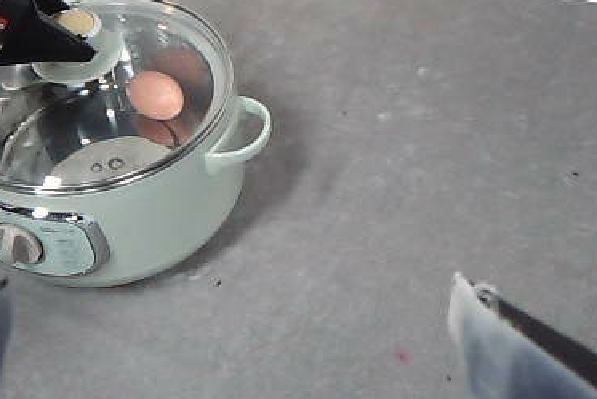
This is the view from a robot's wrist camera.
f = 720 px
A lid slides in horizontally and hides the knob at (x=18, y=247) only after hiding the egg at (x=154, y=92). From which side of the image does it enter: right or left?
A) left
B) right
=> B
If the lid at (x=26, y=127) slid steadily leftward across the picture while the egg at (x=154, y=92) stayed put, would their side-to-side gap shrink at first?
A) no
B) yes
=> A
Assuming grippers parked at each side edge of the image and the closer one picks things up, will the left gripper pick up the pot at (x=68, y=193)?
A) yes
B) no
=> A
